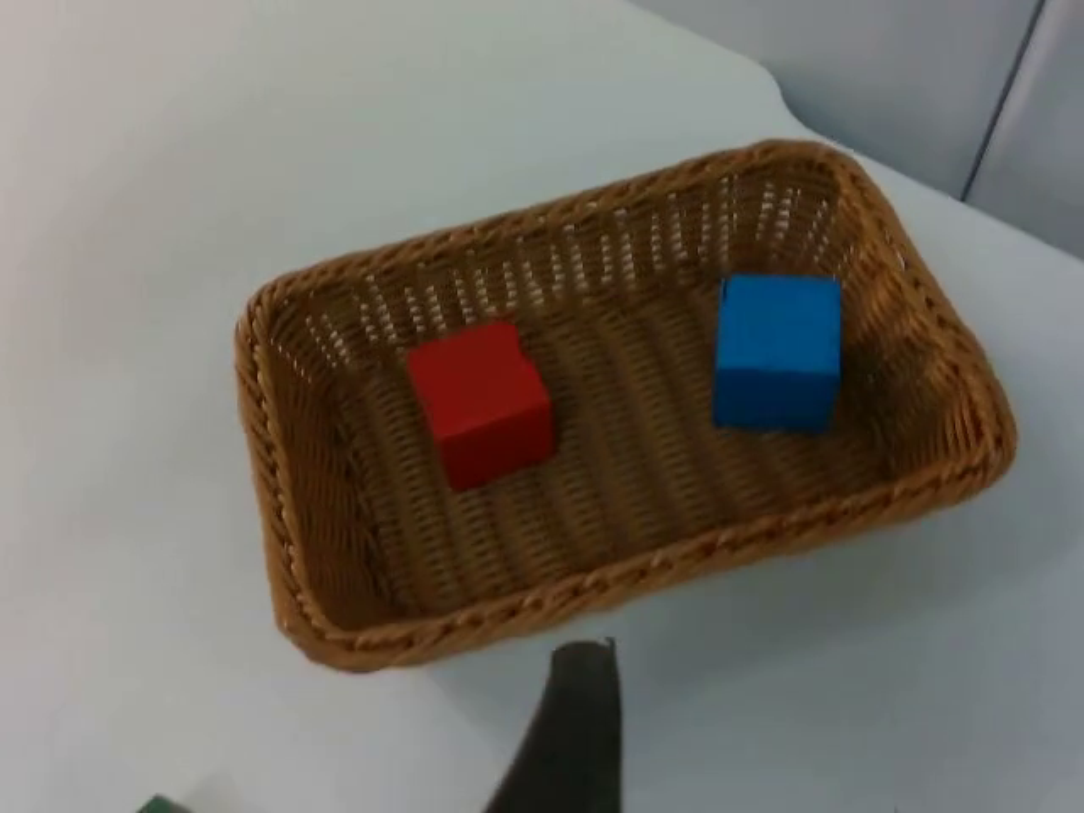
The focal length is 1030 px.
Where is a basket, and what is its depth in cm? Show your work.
Location: (393, 568)
Endpoints: (258, 493), (946, 303)
Size in the image = √((946 - 258)² + (493 - 303)²) = 714 px
Actual size ≈ 29.1 cm
Depth = focal length · actual size / size in the image = 1030 · 29.1 / 714 = 42.0 cm
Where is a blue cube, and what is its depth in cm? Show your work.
Location: (776, 342)
Endpoints: (774, 430), (780, 276)
Size in the image = √((780 - 774)² + (430 - 276)²) = 154 px
Actual size ≈ 6.8 cm
Depth = focal length · actual size / size in the image = 1030 · 6.8 / 154 = 45.5 cm
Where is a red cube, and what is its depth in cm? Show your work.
Location: (483, 397)
Endpoints: (459, 333), (510, 471)
Size in the image = √((510 - 459)² + (471 - 333)²) = 147 px
Actual size ≈ 6.5 cm
Depth = focal length · actual size / size in the image = 1030 · 6.5 / 147 = 45.5 cm
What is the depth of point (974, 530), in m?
0.447
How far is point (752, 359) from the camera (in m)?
0.426
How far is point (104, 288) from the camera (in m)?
0.554
